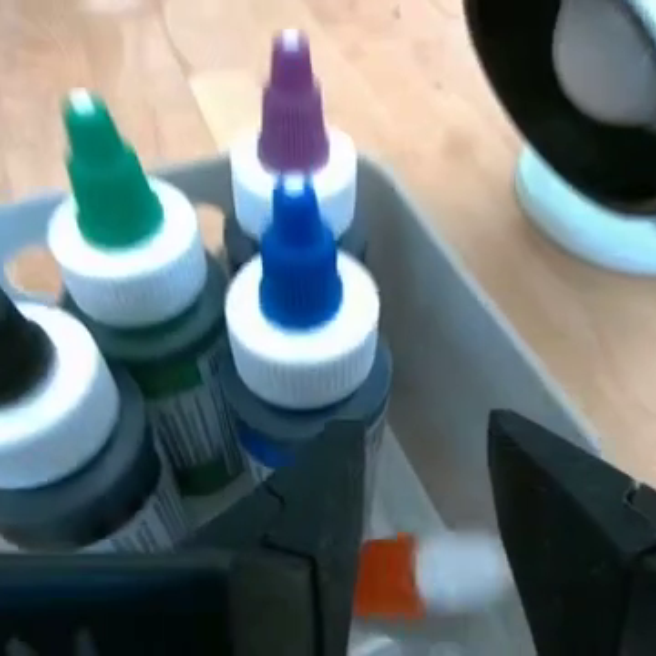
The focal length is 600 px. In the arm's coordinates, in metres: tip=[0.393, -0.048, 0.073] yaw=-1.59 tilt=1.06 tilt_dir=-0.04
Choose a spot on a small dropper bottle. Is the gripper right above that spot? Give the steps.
Small dropper bottle: at (22, 409)
Going straight down, the gripper lands at: (408, 533)
Gap right in the picture: about -0.064 m
Gap up in the picture: about -0.008 m, ignoring height (the point only appears above the landing spot because of the viewpoint)
Picture right, in the arm's axes = (cos(yaw), sin(yaw)) = (cos(-1.59), sin(-1.59)) = (-0.019, -1.000)
Picture up, in the arm's axes = (-sin(yaw), cos(yaw)) = (1.000, -0.019)
Move = gap right * picture right + gap up * picture up = -0.064 * (-0.019, -1.000) + (-0.008) * (1.000, -0.019) = (-0.007, 0.064) m
Target = tip + move = (0.393, -0.048) + (-0.007, 0.064) = (0.386, 0.016) m
Distance to move = sqrt((-0.007)^2 + 0.064^2) = 0.064 m
Lined up (within 0.02 m)? 0.064 >= 0.02, so no
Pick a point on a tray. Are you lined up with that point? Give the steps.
Tray: at (471, 372)
Going straight down, the gripper lands at: (408, 533)
Gap right in the picture: about 0.014 m
Gap up in the picture: about 0.029 m
Picture right, in the arm's axes = (cos(yaw), sin(yaw)) = (cos(-1.59), sin(-1.59)) = (-0.019, -1.000)
Picture up, in the arm's axes = (-sin(yaw), cos(yaw)) = (1.000, -0.019)
Move = gap right * picture right + gap up * picture up = 0.014 * (-0.019, -1.000) + 0.029 * (1.000, -0.019) = (0.029, -0.015) m
Target = tip + move = (0.393, -0.048) + (0.029, -0.015) = (0.422, -0.063) m
Distance to move = sqrt(0.029^2 + (-0.015)^2) = 0.033 m
Lined up (within 0.02 m)? 0.033 >= 0.02, so no
